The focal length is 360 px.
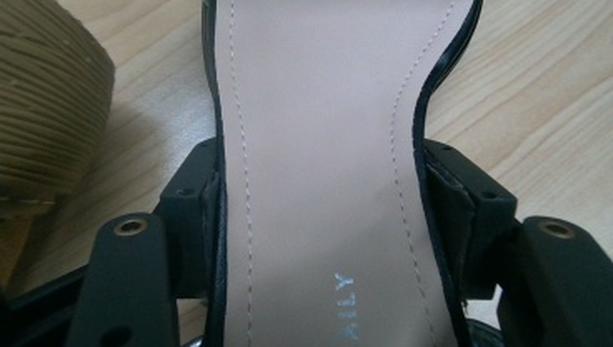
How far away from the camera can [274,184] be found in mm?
84

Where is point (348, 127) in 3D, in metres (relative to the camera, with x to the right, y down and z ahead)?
(0.010, -0.011, 0.089)

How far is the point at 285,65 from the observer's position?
0.304 ft

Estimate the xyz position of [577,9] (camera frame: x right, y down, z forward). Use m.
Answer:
(0.128, -0.078, 0.171)

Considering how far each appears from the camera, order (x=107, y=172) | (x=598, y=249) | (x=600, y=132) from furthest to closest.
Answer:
(x=600, y=132) > (x=107, y=172) > (x=598, y=249)

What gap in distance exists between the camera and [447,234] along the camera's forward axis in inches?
3.25

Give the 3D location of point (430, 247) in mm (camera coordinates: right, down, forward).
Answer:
(27, 16, 79)

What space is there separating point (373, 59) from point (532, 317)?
0.066 m

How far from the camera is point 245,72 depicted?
93 mm

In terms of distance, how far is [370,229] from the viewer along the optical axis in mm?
80

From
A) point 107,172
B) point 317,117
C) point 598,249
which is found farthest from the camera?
point 107,172

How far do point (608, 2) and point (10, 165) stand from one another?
0.243 m

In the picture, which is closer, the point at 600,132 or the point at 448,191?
the point at 448,191

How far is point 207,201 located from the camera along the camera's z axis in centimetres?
7.7

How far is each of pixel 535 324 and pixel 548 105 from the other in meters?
0.128

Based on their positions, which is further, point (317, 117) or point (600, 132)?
point (600, 132)

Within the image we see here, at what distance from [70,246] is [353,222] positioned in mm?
97

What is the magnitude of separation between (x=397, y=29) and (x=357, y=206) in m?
0.048

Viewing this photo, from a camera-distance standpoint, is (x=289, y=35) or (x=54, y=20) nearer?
(x=54, y=20)

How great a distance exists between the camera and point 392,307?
74mm

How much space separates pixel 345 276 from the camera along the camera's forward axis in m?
0.077

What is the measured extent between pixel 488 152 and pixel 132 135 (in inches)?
5.49

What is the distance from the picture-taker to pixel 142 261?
0.204 feet
